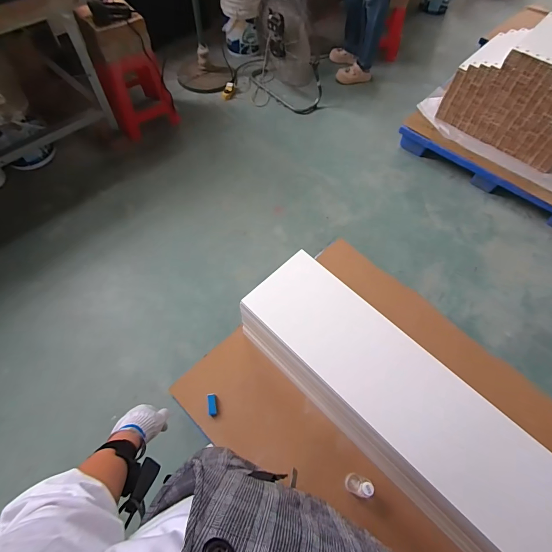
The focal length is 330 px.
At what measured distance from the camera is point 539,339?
5.141 feet

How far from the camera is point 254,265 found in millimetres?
1685

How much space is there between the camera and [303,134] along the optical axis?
2.233m

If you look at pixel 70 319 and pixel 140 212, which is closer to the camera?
pixel 70 319

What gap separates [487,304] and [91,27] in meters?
2.424

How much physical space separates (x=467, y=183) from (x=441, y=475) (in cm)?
180.4

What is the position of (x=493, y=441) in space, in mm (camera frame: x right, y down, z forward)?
(613, 468, 925)

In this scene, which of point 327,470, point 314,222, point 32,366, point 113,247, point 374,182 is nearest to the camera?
point 327,470

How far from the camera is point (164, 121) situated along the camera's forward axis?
2.037 metres

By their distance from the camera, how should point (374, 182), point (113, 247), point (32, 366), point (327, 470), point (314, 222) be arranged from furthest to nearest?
point (374, 182)
point (314, 222)
point (113, 247)
point (32, 366)
point (327, 470)

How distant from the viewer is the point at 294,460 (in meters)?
1.124

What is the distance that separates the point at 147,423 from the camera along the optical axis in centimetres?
58.1

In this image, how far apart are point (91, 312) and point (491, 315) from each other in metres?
1.919

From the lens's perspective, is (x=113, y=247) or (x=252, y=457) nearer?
(x=252, y=457)

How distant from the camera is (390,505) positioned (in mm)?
1089

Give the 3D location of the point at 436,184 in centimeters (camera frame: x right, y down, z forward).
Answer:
(105.3, -60.4, 215.7)

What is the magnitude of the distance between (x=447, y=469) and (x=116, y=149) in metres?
2.184

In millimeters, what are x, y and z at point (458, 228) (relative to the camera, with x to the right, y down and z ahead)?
(1050, -271, 1890)

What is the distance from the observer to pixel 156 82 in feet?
6.402

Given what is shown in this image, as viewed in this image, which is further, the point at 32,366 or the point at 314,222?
the point at 314,222

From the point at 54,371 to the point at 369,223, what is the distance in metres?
1.727

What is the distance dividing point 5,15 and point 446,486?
2.289m

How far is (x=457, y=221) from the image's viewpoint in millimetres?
1891
